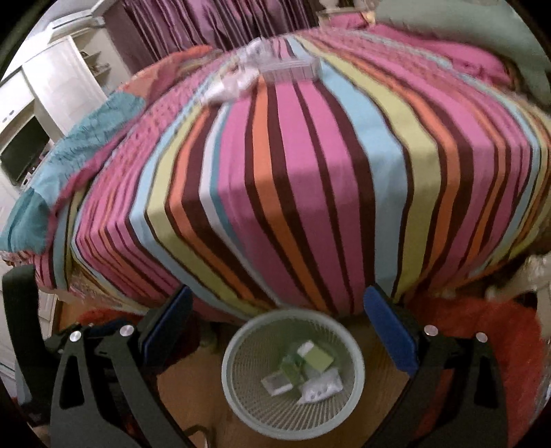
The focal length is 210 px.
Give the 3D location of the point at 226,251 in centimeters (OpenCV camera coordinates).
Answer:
(-5.7, 2.7, 22.1)

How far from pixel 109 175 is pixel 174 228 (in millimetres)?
287

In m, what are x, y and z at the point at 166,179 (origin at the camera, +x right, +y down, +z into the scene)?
(-0.131, -0.054, 0.216)

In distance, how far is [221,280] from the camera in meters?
0.270

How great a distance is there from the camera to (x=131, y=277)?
294mm

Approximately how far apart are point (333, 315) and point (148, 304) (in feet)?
1.292

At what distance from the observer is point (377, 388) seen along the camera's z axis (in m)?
0.375

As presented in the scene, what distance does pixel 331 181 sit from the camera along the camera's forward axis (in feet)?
0.528

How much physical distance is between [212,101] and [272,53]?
309 millimetres

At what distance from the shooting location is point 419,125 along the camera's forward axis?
0.147 meters

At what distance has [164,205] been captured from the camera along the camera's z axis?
19.9 centimetres

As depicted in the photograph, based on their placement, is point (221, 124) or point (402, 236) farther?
point (221, 124)

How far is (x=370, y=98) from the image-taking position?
0.599 feet

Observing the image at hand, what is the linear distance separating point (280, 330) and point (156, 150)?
40.9 centimetres

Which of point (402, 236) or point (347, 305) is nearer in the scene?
point (402, 236)

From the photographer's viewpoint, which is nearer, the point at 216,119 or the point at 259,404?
the point at 216,119

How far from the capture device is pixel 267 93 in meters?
0.259
